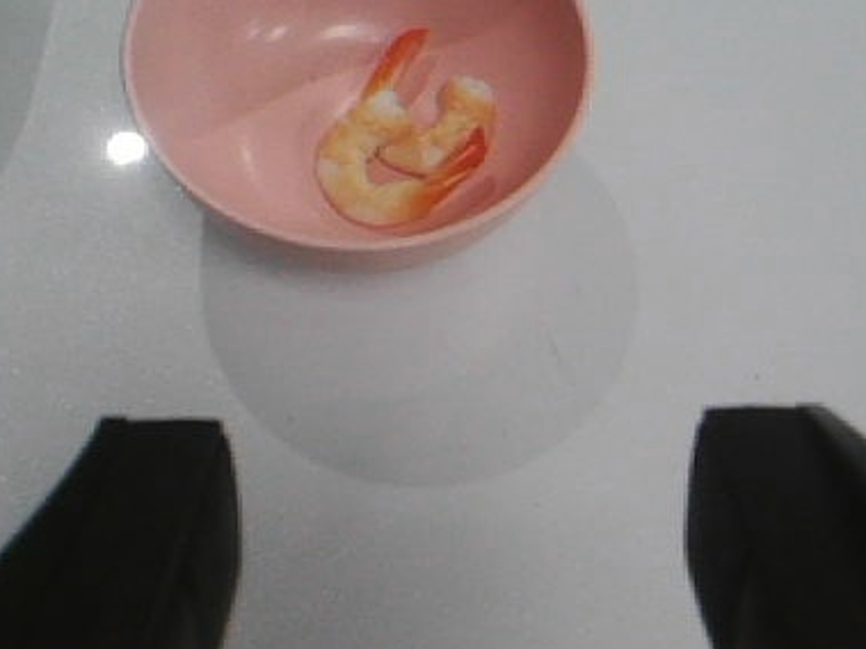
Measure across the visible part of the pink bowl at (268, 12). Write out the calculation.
True span ≈ 13.2 cm
Opposite edges: (133, 3), (579, 121)
Span in the image = sqrt((579 - 133)^2 + (121 - 3)^2) = 461 px
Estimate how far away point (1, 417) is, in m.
0.322
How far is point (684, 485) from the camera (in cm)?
32.1
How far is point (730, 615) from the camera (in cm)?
9.7
